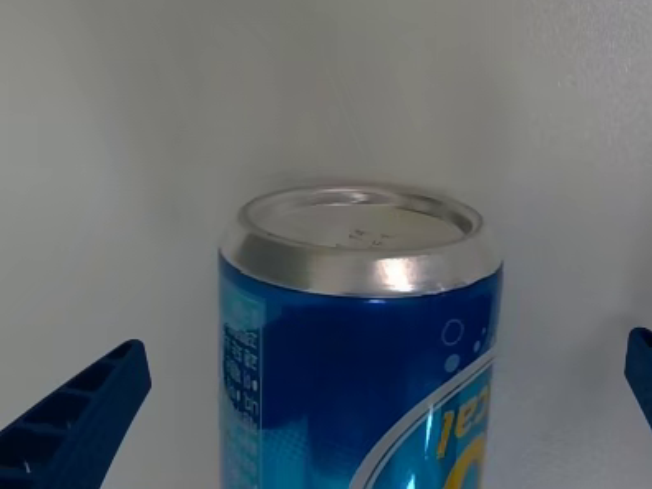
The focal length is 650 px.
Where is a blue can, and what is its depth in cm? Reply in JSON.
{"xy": [358, 445], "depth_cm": 10.3}
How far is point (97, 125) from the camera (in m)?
0.16
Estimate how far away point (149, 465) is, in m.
0.17
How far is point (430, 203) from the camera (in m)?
0.14
